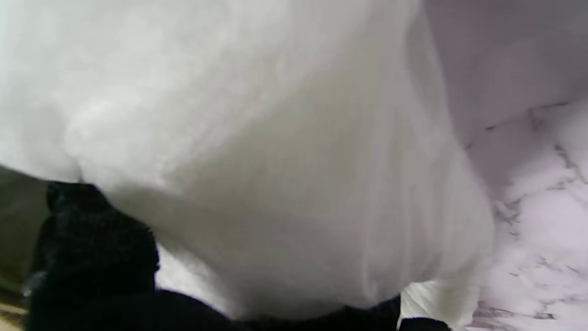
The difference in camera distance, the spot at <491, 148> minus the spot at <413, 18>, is 0.025 m.
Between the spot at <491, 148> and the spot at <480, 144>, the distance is 0.005 m.
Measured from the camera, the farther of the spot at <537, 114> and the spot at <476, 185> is the spot at <476, 185>.
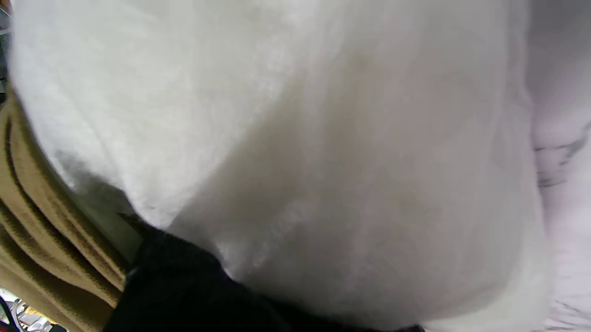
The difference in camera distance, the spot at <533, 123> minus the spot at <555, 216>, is -0.029 m.
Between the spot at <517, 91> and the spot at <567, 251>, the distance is 0.113 m.
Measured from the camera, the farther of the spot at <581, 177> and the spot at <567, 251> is the spot at <567, 251>.
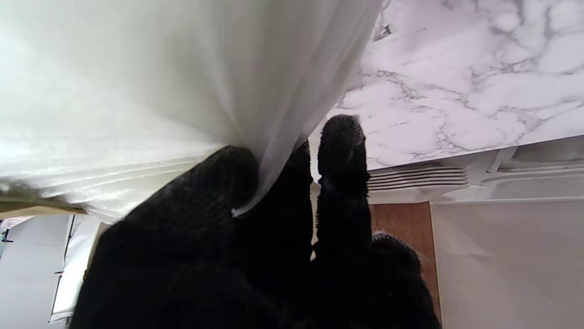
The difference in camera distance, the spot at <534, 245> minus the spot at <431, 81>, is 0.125 m.
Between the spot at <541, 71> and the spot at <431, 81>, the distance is 0.081 m.
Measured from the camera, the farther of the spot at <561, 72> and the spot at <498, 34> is the spot at <561, 72>.
